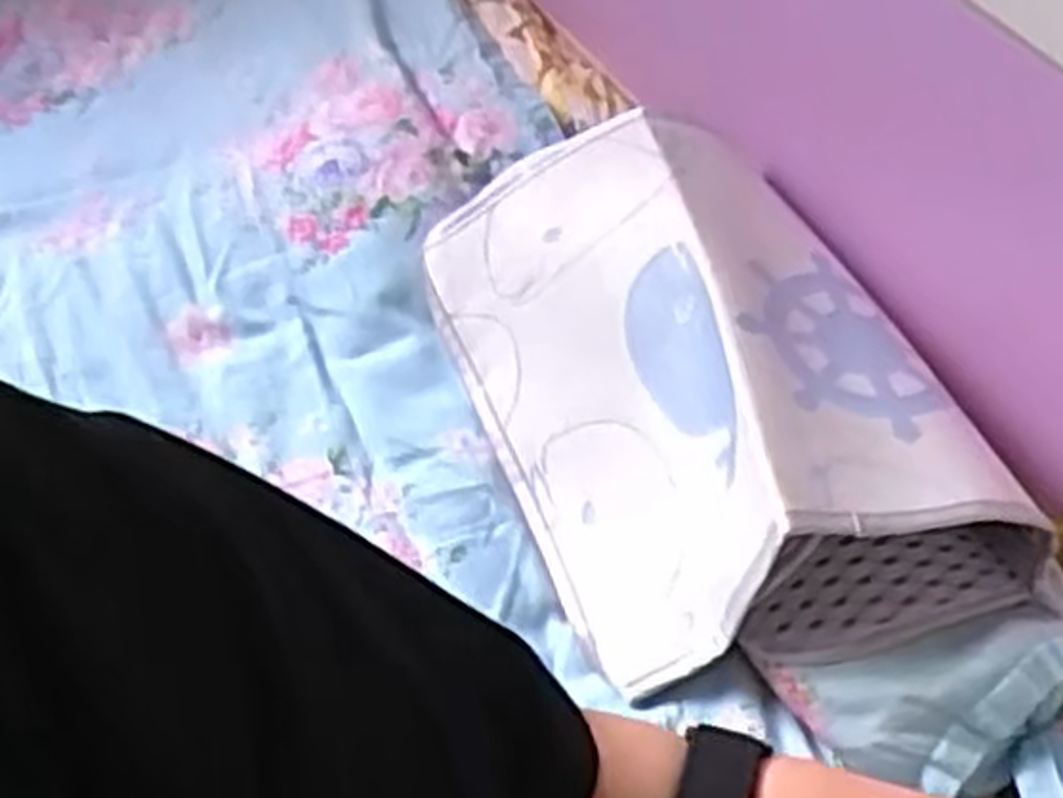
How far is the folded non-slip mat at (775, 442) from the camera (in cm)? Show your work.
Edge pixels: (606, 123), (844, 654)
True span: about 32.3 cm
Span in pixels = sqrt((844 - 606)^2 + (654 - 123)^2) = 582 px
Focal length: about 1330 px
Distance from the camera = focal length * true span / span in pixels = 1330 * 32.3 / 582 = 73.8 cm
